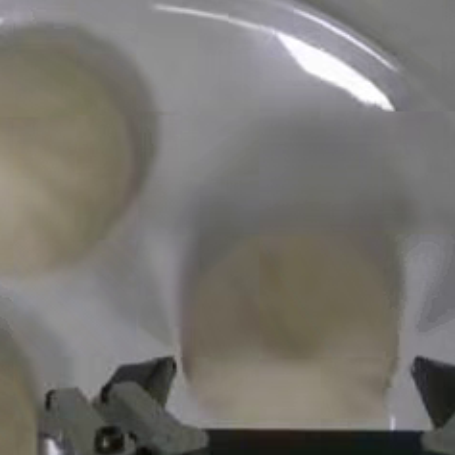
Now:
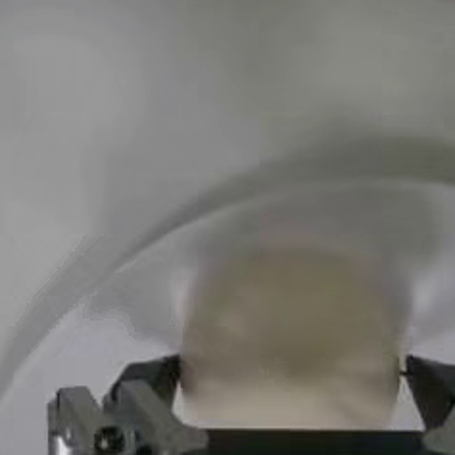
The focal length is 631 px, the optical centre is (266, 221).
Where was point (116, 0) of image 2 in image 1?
out of view
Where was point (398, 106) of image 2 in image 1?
out of view
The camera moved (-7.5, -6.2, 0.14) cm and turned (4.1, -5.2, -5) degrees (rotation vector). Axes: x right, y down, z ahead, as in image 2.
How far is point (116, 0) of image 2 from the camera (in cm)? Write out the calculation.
In image 1: out of view, so can't triangulate
Depth by eye: about 27.0 cm
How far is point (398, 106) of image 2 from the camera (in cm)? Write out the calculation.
In image 1: out of view, so can't triangulate
Depth by eye: about 26.4 cm
